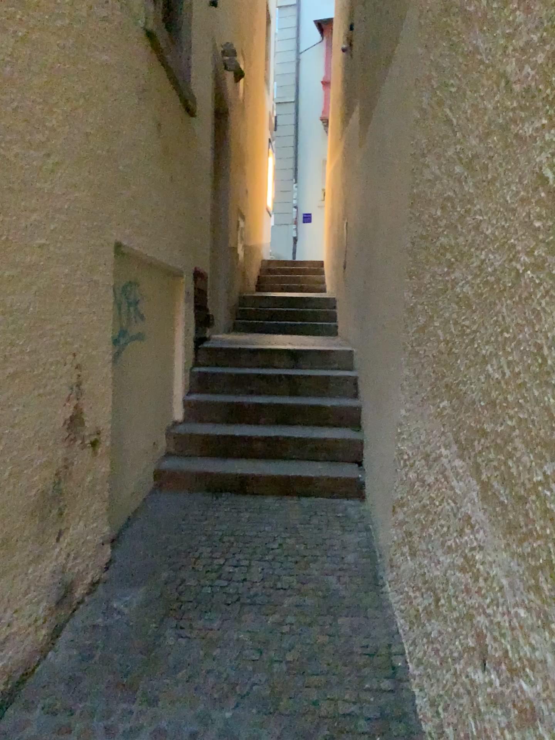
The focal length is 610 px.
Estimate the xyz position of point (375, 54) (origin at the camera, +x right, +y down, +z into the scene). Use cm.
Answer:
(61, -187, 374)

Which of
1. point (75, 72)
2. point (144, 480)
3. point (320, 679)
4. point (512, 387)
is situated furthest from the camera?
point (144, 480)

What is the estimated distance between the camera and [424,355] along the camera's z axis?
207 centimetres

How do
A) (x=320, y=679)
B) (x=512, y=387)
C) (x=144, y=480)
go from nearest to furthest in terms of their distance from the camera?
(x=512, y=387) < (x=320, y=679) < (x=144, y=480)

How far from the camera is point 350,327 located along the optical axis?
4961 mm

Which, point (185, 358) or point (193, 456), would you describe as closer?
point (193, 456)

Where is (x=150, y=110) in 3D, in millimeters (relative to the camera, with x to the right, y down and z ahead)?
(-700, -1400, 3410)

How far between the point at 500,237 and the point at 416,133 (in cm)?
125

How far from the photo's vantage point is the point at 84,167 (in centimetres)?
239

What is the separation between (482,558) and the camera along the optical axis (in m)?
1.29

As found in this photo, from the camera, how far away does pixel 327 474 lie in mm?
3852

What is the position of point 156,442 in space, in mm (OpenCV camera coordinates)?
(-814, 544, 4152)

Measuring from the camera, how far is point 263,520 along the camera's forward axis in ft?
11.2

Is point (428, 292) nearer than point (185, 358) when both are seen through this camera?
Yes

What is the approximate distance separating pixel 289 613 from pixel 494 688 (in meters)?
1.40

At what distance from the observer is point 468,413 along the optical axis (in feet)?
4.81

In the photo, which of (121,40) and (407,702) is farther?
(121,40)

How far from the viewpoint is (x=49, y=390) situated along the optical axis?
85.4 inches

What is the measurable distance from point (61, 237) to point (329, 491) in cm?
242

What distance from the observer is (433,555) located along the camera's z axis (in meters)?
1.74

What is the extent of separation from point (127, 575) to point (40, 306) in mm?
1328

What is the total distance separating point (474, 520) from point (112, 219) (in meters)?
2.14

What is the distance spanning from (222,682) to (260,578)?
0.74m
